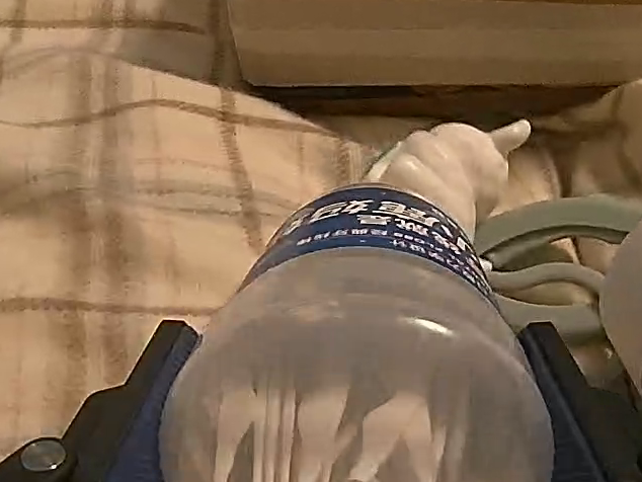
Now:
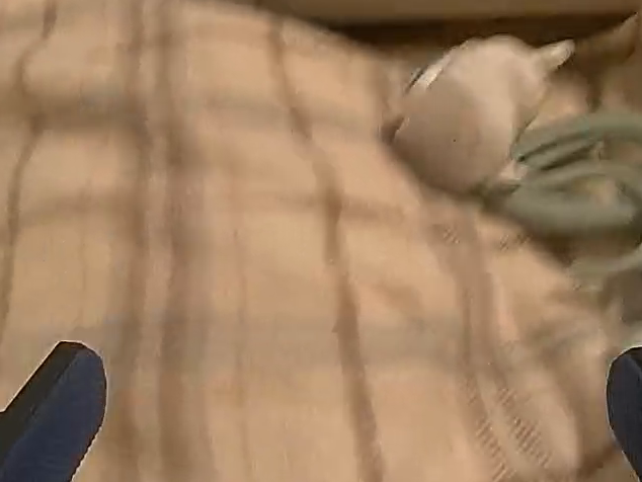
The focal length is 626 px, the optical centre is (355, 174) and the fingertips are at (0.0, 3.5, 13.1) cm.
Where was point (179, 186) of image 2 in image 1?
[120, 287]
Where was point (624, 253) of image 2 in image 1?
[586, 358]
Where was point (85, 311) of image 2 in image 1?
[19, 423]
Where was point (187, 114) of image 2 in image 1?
[132, 202]
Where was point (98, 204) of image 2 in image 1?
[36, 302]
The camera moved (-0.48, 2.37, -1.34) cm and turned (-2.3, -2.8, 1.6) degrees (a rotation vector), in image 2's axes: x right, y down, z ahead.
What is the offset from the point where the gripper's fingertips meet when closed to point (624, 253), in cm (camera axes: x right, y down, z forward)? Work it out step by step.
In image 1: (586, 358)
Lens distortion: too large to triangulate
Depth ≈ 21.2 cm
Right of the camera ≈ 9.8 cm
Down from the camera ≈ 2.9 cm
Offset = (right, down, depth) - fingertips = (9.8, 2.9, 21.2) - (0.0, 3.5, 13.1) = (9.8, -0.6, 8.1) cm
If I closed now, would that point be between the fingertips? no
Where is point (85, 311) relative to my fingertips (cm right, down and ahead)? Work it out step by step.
In image 1: (19, 423)
Lens distortion: too large to triangulate
Depth ≈ 15.7 cm
Right of the camera ≈ -7.4 cm
Down from the camera ≈ 3.7 cm
Offset = (right, down, depth) - fingertips = (-7.4, 3.7, 15.7) - (0.0, 3.5, 13.1) = (-7.4, 0.2, 2.6) cm
If I closed now, would that point be between the fingertips? no
